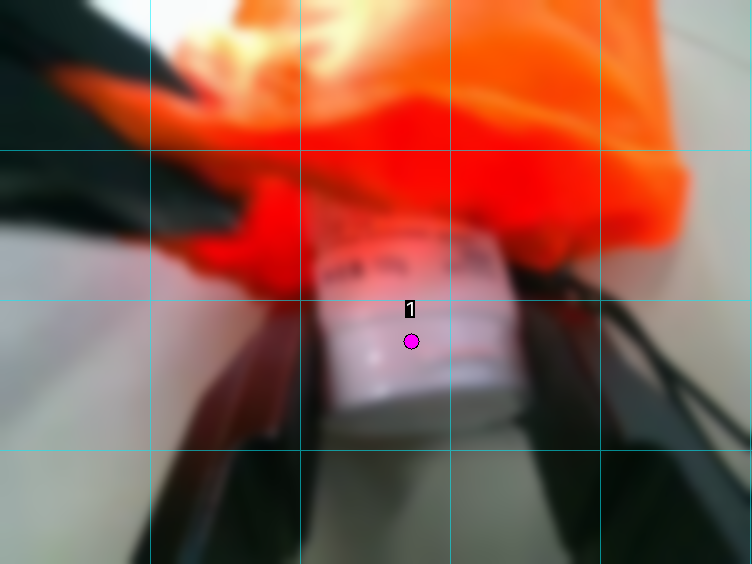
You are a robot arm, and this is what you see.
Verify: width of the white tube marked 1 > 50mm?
No.
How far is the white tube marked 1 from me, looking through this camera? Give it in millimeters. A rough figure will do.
71mm.
